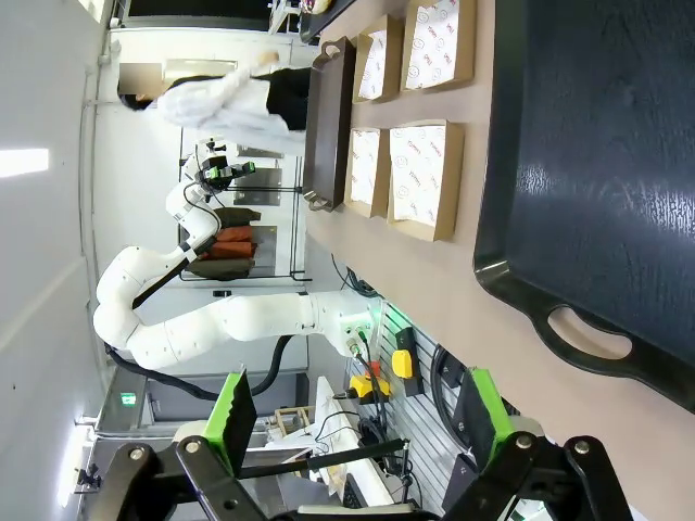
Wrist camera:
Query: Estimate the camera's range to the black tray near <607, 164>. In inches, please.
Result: about 9.9 in
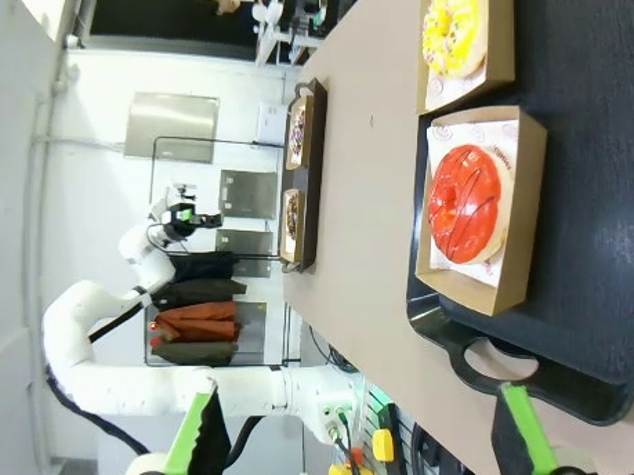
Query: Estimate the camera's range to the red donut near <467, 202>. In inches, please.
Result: about 14.5 in
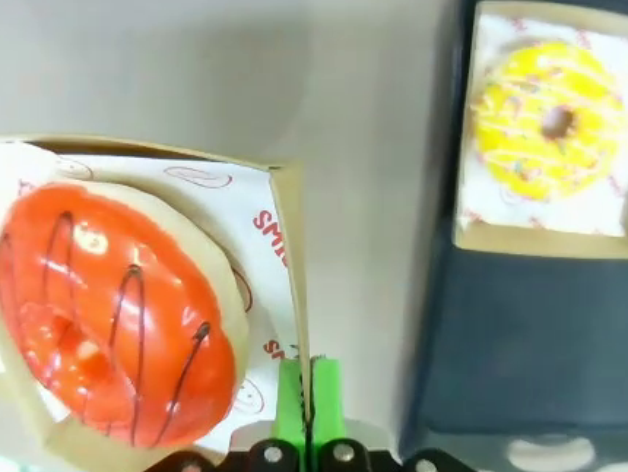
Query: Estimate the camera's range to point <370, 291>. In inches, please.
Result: about 14.5 in
